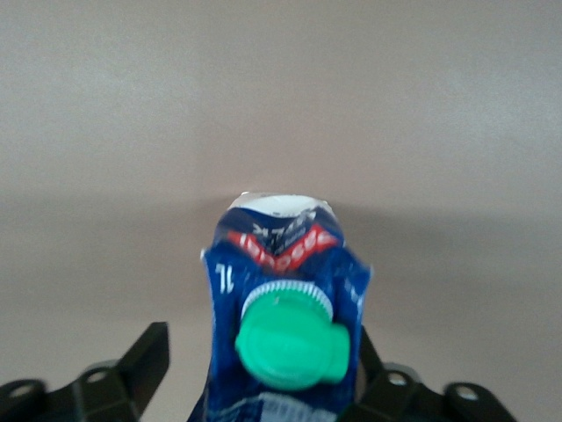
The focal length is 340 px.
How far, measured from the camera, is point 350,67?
27.3cm

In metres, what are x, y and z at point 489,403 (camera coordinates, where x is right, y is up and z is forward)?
(0.059, -0.055, 0.097)

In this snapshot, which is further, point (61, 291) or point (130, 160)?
point (61, 291)

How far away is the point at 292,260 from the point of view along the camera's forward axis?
13.4 cm

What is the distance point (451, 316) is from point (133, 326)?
29.6 cm

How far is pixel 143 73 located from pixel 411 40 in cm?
21.8

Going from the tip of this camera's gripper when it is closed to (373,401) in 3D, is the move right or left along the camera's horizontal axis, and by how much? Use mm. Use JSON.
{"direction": "right", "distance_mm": 36}

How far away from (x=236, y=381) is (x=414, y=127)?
24.2cm

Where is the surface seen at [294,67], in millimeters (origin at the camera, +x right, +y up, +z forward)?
(9, 117, 274)

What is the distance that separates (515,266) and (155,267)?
0.32 metres

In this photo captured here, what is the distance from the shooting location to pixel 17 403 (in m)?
0.09

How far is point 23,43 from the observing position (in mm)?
275

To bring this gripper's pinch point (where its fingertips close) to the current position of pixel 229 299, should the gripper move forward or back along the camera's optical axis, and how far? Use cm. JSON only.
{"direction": "back", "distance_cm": 4.2}

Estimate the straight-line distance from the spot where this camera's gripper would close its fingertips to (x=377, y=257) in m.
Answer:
0.17

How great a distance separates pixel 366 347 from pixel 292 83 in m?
0.22

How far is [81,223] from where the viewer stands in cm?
30.1

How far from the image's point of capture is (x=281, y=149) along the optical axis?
0.938ft

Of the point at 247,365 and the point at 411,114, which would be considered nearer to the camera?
the point at 247,365

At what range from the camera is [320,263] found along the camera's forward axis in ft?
0.42

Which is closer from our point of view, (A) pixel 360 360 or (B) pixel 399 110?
(A) pixel 360 360

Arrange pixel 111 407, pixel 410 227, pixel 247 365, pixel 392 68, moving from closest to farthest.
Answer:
pixel 111 407 < pixel 247 365 < pixel 392 68 < pixel 410 227

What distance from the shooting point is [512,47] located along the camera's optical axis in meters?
0.27

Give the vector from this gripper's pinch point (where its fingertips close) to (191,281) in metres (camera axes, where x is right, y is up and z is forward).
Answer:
(-0.072, -0.003, 0.145)

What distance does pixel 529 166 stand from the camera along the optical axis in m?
0.28

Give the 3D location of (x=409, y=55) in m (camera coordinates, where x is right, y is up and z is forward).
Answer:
(0.102, 0.126, 0.271)

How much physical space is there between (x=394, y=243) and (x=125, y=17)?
11.47 inches

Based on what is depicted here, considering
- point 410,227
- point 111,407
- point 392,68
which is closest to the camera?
point 111,407
